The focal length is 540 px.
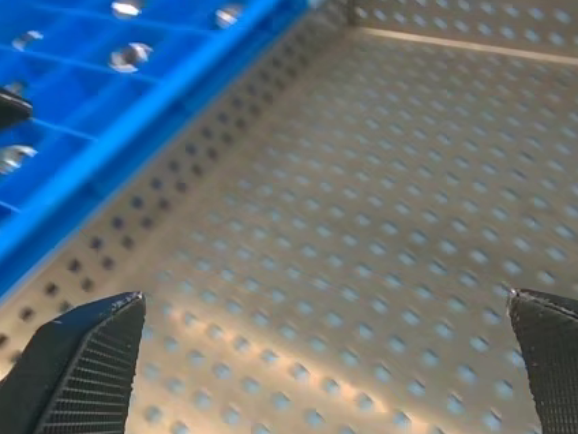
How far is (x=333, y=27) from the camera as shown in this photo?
460mm

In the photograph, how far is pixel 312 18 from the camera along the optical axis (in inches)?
17.21

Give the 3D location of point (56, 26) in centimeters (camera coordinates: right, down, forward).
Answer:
(-21.3, -17.3, 48.9)

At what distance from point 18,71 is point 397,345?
406mm

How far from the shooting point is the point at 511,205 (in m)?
0.313

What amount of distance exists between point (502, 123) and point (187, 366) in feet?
0.840

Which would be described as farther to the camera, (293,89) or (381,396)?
(293,89)

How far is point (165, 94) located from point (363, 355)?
20.3cm

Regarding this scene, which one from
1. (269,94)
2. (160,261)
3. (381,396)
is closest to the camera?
(381,396)

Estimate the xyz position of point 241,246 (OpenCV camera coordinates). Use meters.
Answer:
(-0.028, 0.018, 0.317)

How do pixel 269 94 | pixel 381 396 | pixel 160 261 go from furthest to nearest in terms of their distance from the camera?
1. pixel 269 94
2. pixel 160 261
3. pixel 381 396

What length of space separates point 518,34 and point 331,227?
0.728ft

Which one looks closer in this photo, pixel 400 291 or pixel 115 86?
pixel 400 291

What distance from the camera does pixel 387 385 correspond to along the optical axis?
0.807 feet

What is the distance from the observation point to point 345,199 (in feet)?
1.093

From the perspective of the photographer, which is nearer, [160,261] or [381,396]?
[381,396]

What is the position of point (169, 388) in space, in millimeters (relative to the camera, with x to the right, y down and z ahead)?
(-59, 84, 257)

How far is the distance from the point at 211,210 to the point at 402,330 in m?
0.140

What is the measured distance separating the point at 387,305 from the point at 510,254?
2.85 inches

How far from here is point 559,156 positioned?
0.337 meters

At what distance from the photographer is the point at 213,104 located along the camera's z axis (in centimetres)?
36.3

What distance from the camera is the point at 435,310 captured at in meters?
0.270

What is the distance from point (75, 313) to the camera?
0.082m
